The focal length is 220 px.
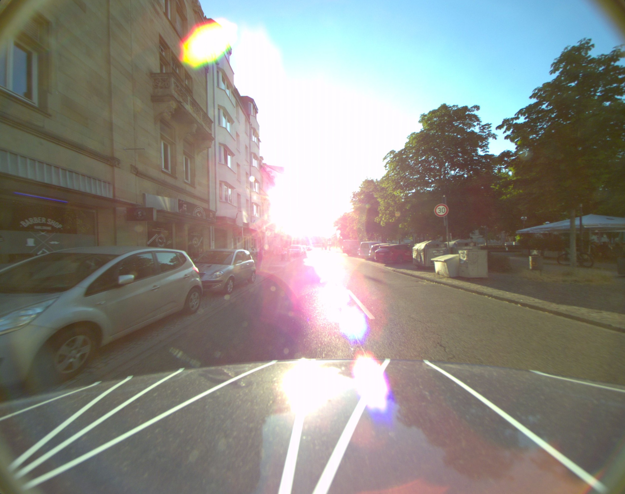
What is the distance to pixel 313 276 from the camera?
39.7ft

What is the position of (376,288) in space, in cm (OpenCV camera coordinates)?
(237, 146, 833)

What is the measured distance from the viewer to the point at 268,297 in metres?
7.56

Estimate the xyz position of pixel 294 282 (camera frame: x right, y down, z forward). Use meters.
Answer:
(-0.89, 1.56, 10.35)

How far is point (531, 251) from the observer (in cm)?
1826

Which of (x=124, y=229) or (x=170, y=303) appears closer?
(x=170, y=303)

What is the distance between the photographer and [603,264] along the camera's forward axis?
13146 mm

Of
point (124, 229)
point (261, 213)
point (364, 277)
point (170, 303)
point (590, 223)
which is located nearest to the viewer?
point (170, 303)

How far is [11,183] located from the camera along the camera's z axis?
4.47 m

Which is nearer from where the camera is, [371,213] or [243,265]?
[243,265]

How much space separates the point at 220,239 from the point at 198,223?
709cm

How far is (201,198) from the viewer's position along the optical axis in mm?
13758

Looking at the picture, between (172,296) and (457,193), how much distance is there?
47.5 feet

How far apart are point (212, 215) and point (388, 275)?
10.6 m

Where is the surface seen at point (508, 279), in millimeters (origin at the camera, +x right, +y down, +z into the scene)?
(7481, 1167, 8418)

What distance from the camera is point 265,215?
3050 centimetres

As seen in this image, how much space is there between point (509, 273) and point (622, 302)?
4417mm

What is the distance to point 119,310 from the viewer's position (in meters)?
3.32

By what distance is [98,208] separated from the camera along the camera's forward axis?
6.83 metres

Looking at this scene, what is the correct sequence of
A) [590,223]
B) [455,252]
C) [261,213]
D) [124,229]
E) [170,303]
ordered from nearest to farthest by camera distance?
[170,303], [124,229], [455,252], [590,223], [261,213]

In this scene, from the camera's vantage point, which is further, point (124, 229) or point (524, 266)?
point (524, 266)

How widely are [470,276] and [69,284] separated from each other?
10859 mm

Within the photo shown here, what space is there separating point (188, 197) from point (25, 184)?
7.05 metres
